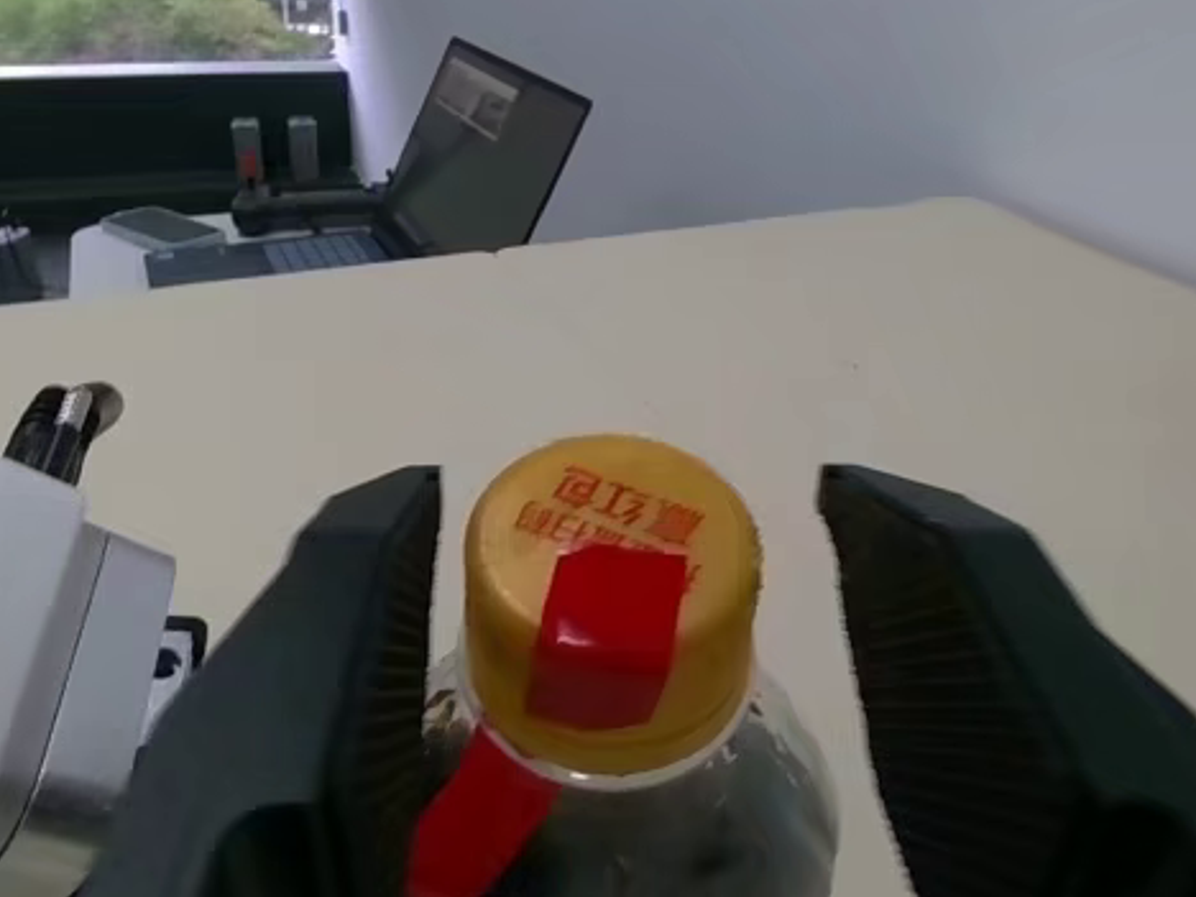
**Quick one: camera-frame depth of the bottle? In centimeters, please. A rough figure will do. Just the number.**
9

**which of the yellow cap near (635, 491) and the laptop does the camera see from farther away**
laptop

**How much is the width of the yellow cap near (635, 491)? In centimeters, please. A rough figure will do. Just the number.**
2

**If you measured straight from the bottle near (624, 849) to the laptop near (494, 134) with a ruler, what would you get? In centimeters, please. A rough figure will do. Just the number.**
89

